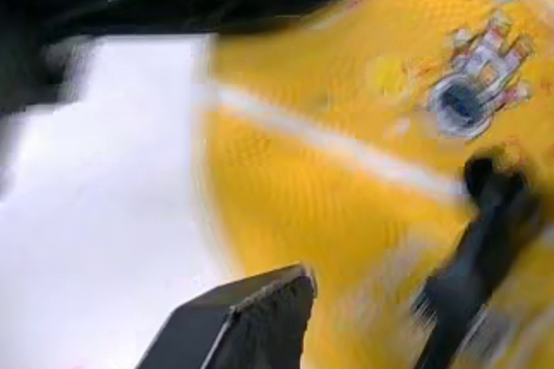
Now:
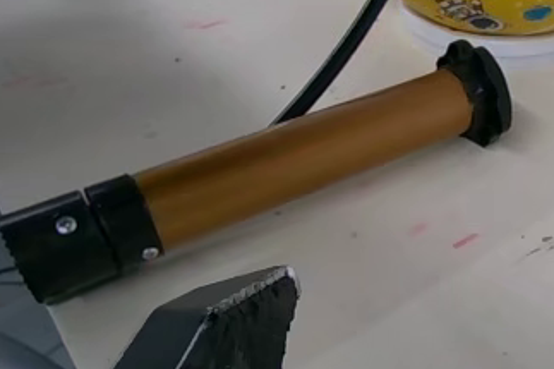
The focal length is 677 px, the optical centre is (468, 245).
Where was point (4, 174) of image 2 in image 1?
out of view
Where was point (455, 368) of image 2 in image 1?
out of view
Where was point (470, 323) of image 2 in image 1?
out of view
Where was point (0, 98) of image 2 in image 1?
out of view
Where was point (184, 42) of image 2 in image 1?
out of view
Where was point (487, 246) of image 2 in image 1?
out of view
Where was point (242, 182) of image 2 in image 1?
out of view
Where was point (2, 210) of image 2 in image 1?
out of view
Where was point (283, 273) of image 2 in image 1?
on the gripper
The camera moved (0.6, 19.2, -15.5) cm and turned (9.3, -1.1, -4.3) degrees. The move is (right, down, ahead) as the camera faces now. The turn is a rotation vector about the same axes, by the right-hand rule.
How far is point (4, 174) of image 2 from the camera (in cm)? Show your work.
Same point in image 1: out of view, so can't triangulate
Depth ~ 28.1 cm
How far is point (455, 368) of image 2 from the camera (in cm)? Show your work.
Same point in image 1: out of view, so can't triangulate
Depth ~ 21.2 cm
